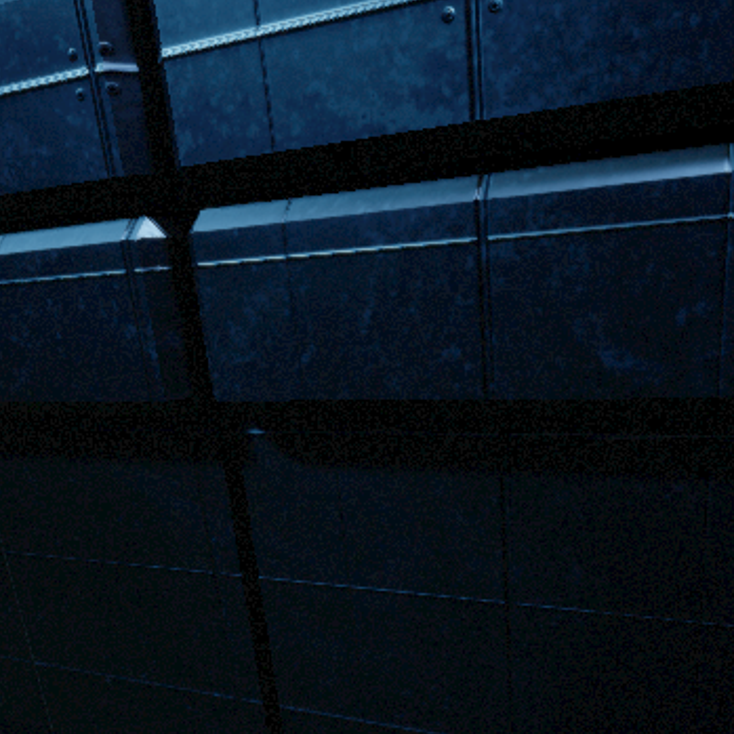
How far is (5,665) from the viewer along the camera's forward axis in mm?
4161

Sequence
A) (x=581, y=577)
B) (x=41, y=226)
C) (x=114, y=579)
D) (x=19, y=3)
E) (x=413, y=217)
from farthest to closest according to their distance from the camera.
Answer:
(x=114, y=579), (x=41, y=226), (x=19, y=3), (x=581, y=577), (x=413, y=217)

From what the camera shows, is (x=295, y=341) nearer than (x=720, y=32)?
No

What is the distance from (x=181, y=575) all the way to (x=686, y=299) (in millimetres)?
2706

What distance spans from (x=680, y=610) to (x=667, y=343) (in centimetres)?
111

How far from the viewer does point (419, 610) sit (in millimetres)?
2937

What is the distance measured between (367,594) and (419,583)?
278 millimetres

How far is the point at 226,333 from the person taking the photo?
281 centimetres

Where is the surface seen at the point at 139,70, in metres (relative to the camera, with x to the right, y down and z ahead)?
(-0.88, -1.13, 2.86)

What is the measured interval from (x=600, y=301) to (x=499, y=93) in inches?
28.8

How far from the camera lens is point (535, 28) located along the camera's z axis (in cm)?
218

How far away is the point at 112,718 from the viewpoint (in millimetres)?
3880

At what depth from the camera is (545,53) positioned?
2.18m

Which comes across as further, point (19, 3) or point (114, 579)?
point (114, 579)

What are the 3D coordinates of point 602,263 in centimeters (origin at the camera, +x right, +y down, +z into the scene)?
(77, -32, 221)

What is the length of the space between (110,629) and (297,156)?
2.81 m

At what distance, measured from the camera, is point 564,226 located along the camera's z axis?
2.23 m

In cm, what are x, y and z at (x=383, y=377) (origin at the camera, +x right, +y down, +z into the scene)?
(7, 5, 257)

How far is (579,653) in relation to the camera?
2.67m

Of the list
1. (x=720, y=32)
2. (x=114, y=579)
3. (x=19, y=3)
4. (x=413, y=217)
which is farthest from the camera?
(x=114, y=579)

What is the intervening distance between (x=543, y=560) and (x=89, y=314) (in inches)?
87.7

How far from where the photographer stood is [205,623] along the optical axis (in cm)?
345

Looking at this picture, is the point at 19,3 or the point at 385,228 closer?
the point at 385,228
